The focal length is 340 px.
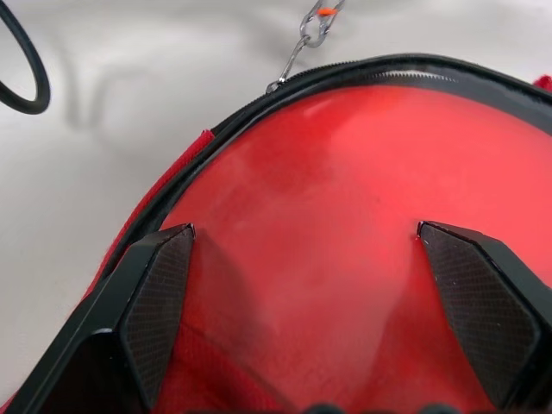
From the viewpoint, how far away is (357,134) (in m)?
0.127

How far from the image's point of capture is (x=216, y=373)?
0.082 meters

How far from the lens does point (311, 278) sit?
0.101 metres

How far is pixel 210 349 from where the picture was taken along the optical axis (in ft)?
0.285

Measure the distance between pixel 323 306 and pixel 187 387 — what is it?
4.2 cm

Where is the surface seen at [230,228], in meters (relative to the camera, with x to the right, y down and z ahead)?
(-0.013, 0.007, 0.107)

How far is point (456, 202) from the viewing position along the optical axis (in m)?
0.115

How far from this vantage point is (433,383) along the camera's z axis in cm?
8.2

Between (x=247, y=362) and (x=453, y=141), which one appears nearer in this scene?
(x=247, y=362)

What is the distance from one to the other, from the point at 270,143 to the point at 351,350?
7.2 cm

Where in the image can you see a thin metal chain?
(307,30)

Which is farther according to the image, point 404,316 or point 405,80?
point 405,80

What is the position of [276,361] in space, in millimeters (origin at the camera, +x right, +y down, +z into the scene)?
(2, 41, 89)

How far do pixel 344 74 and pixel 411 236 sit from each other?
0.234ft

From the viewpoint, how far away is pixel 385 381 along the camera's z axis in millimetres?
87

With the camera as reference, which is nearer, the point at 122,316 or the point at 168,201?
the point at 122,316

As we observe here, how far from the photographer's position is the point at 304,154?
0.121 m

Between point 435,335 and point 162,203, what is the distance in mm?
86
